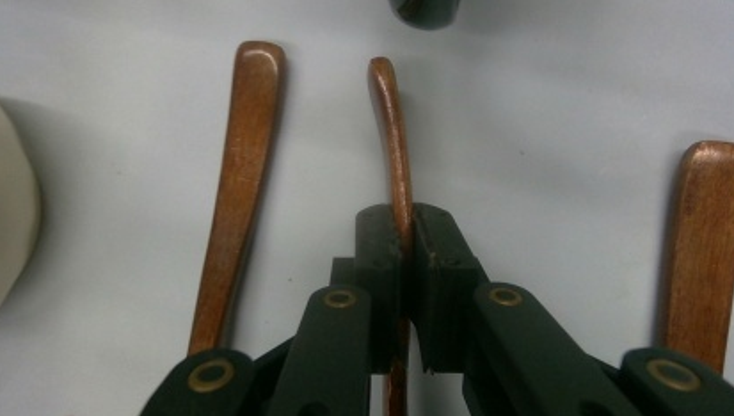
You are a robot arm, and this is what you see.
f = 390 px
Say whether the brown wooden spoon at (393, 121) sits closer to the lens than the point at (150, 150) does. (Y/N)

Y

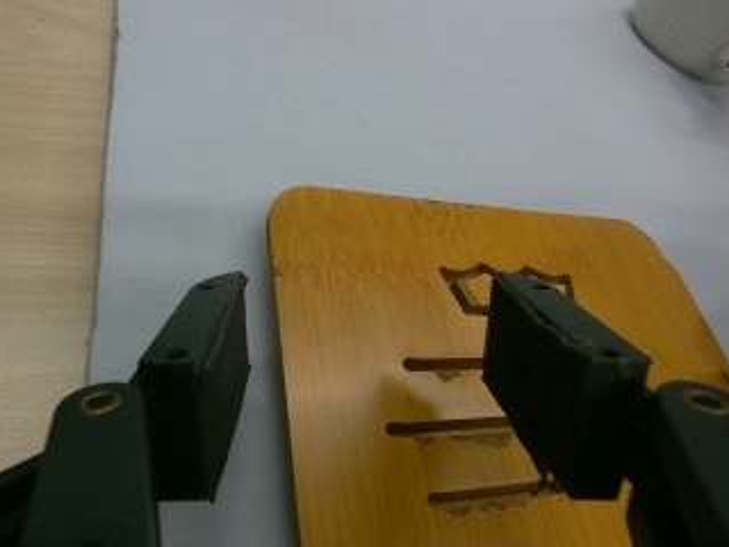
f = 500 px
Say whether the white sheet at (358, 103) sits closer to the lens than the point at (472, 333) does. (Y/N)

N

